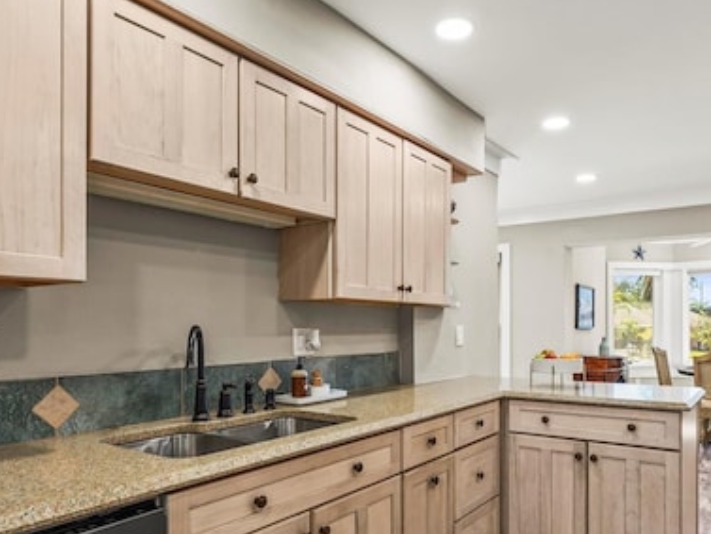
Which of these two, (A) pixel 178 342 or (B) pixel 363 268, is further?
(B) pixel 363 268

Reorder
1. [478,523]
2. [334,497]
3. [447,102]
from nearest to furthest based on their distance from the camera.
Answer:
1. [334,497]
2. [478,523]
3. [447,102]

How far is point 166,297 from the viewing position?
223cm

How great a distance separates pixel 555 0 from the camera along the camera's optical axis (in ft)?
7.89

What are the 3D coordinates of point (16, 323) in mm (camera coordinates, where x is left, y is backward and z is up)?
(981, -1828, -172)

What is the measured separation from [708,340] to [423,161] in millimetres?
6651

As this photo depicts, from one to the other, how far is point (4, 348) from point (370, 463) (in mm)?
1162

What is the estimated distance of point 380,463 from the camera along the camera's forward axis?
2056 mm

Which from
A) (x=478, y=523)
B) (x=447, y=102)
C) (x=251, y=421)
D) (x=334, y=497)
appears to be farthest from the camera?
(x=447, y=102)

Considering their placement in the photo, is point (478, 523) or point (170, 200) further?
point (478, 523)

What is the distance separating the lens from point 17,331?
183 centimetres

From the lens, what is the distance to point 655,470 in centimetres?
243

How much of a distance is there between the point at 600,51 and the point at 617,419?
173 cm

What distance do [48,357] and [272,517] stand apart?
850 millimetres

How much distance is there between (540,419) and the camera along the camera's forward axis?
2771 millimetres

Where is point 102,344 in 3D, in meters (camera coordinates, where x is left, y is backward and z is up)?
(0.82, -2.03, -0.26)

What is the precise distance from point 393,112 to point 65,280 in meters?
1.71

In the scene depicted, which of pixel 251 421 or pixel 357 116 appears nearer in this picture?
pixel 251 421

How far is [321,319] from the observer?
290 centimetres

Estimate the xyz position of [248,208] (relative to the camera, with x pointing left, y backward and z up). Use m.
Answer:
(0.40, -2.32, 0.21)

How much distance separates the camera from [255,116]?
2.16m

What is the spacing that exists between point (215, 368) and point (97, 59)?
1.16 m

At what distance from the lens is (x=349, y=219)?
2.58 m
